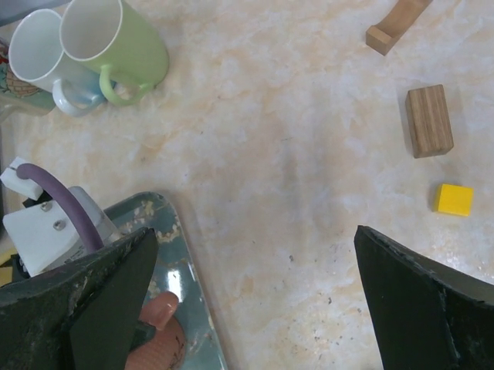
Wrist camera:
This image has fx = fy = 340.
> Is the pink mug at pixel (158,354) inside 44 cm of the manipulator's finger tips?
yes
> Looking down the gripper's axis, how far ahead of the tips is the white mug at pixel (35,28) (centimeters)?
32.2 cm
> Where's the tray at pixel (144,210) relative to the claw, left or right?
left
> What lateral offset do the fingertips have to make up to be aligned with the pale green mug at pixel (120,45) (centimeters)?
14.3 cm to the left
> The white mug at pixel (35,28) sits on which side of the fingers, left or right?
left
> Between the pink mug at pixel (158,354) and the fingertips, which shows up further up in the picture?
the fingertips
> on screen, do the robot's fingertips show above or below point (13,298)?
above
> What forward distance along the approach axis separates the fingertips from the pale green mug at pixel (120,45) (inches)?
9.8 in
